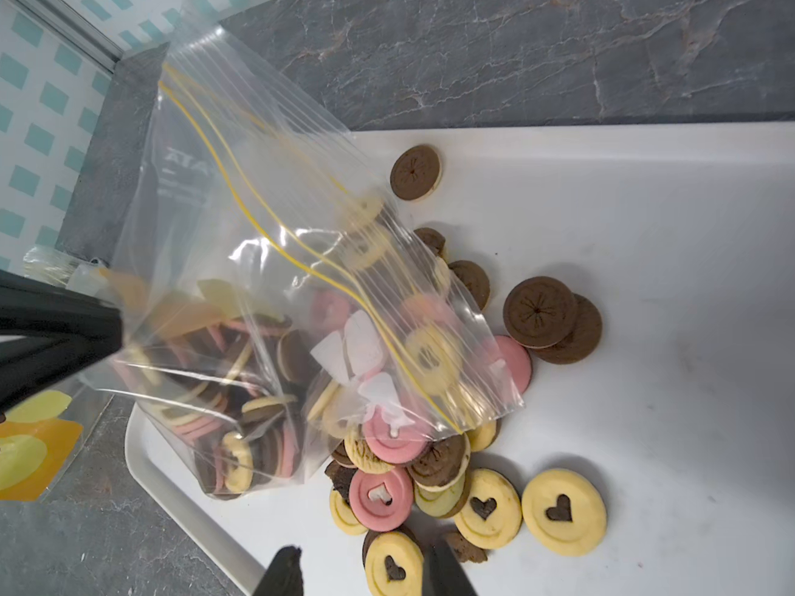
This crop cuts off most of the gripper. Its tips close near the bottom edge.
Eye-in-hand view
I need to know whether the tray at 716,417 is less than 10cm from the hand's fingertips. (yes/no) no
